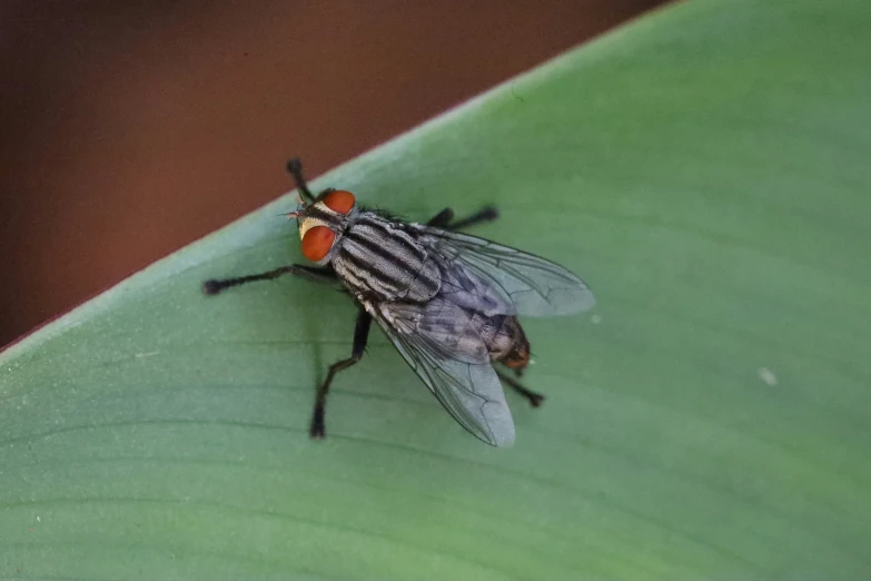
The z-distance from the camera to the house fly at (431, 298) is 3.9 centimetres.
